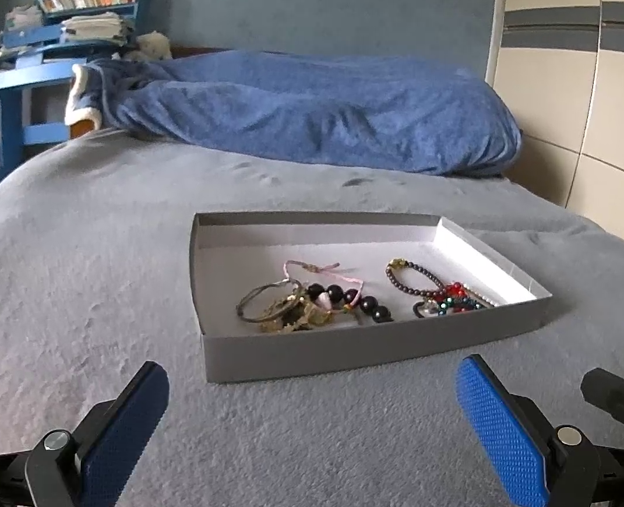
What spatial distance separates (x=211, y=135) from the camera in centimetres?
91.9

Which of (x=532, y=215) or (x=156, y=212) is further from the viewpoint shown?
(x=532, y=215)

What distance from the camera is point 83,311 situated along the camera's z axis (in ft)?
0.756

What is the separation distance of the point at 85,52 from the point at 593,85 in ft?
6.862

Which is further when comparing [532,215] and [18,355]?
[532,215]

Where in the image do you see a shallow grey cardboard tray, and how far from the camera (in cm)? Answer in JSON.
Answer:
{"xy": [360, 353], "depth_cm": 21.4}

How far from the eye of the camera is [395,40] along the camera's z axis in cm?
164.5

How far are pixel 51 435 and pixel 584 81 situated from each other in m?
1.881

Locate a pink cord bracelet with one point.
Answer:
[314,271]

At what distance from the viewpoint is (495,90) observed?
5.908 ft

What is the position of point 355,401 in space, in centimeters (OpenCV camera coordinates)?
(2.5, 8.6, 19.5)

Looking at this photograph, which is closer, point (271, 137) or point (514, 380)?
point (514, 380)

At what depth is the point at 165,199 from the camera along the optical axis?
1.580 feet

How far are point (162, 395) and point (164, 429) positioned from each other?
0.076 metres

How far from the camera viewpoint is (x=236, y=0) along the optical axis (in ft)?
4.638

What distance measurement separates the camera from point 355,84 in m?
1.085

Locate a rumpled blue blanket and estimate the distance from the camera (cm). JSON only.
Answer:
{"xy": [314, 123], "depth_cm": 96.2}

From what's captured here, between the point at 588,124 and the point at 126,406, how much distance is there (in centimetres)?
178.1

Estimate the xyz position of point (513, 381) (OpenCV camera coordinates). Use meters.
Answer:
(0.145, 0.092, 0.218)

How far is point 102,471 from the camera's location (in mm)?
61

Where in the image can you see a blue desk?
[23, 76]
